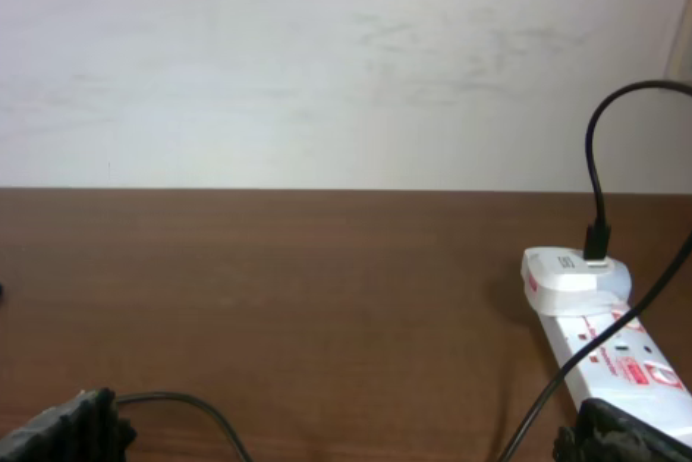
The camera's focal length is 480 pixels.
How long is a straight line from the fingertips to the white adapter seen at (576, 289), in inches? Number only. 11.6
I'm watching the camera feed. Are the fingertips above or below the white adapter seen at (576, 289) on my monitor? below
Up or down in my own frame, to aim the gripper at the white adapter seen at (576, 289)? down
